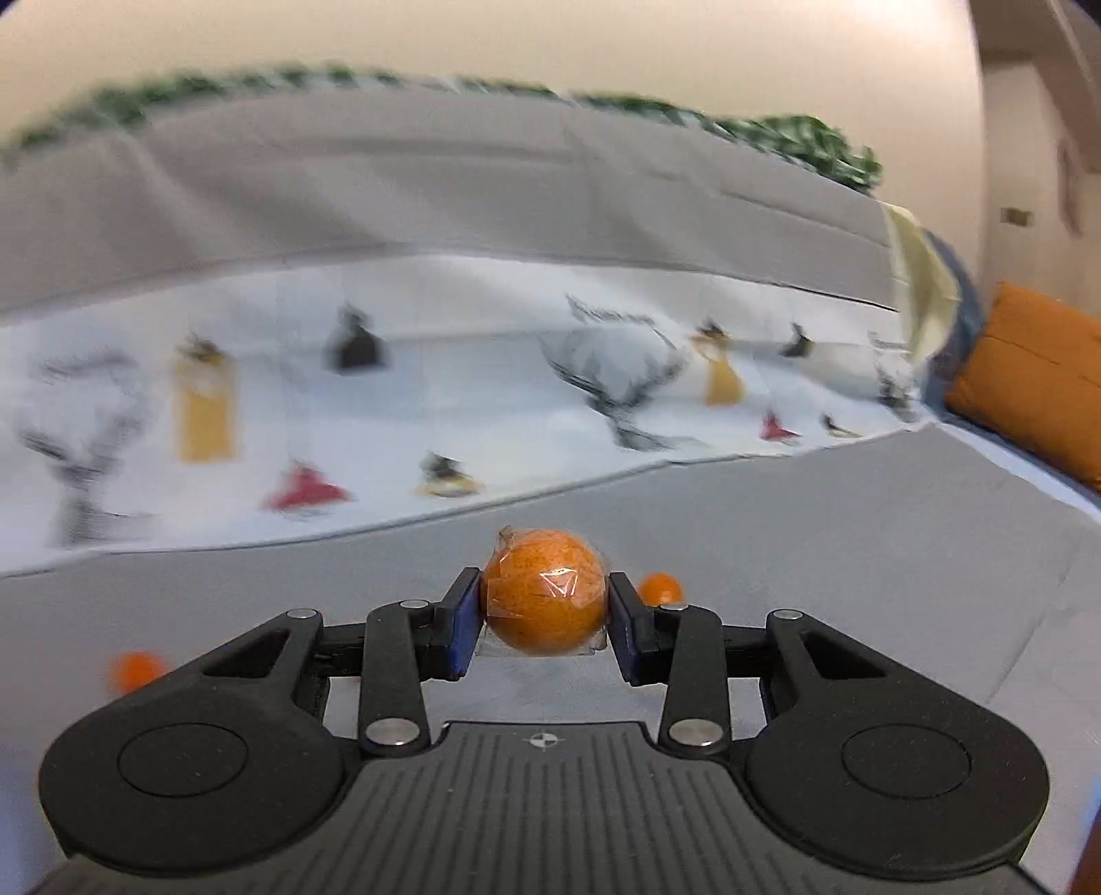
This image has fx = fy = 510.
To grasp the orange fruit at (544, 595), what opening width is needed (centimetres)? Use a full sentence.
From the image, the width of the orange fruit at (544, 595) is estimated at 3.1 centimetres.
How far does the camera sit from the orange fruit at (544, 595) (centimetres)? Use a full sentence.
The orange fruit at (544, 595) lies at roughly 11.9 centimetres from the camera.
